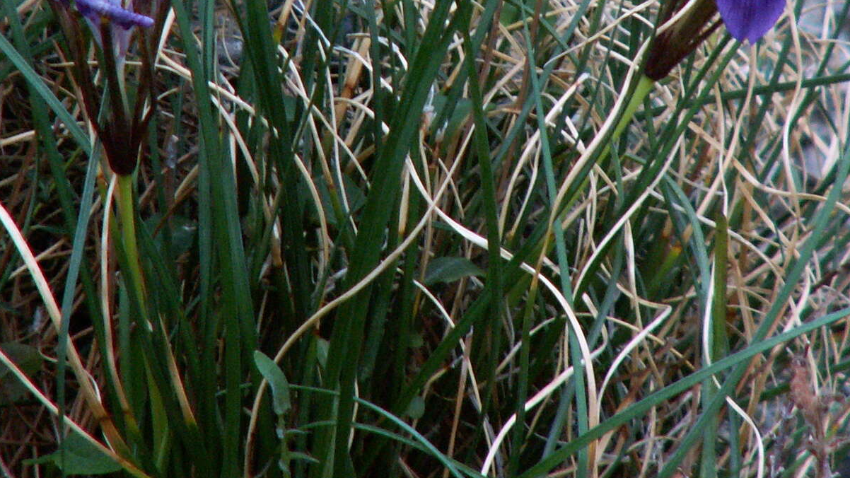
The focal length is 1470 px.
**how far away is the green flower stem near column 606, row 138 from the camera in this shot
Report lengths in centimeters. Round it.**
43cm

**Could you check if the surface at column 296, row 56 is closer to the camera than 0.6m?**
Yes

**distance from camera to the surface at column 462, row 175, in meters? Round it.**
0.51m

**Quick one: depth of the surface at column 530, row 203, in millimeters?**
506mm

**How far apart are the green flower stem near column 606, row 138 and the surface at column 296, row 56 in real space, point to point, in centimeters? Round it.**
12cm

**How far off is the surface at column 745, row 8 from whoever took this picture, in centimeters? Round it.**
39cm

